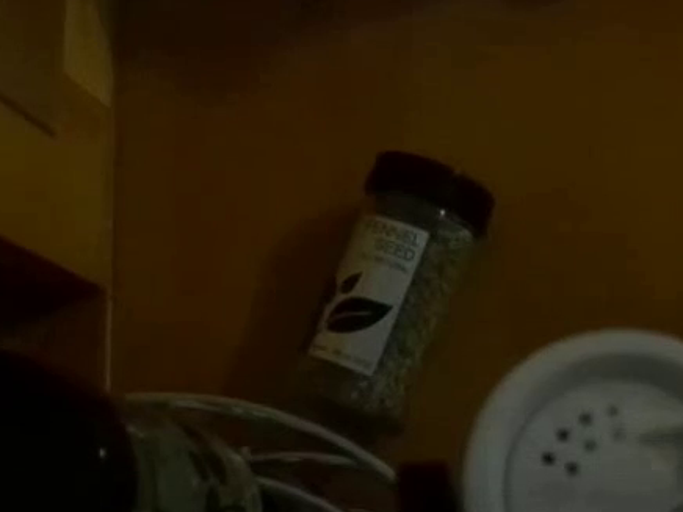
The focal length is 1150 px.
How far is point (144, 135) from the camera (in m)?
0.450
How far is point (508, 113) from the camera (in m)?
0.423
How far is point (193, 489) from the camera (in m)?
0.208
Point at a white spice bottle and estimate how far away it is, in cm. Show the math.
Pixel: (420, 224)
Endpoints: (336, 271), (442, 317)
Size in the image = √((442 - 336)² + (317 - 271)²) = 116 px
Actual size ≈ 3.9 cm
Depth = focal length × actual size / size in the image = 1150 × 3.9 / 116 = 38.7 cm
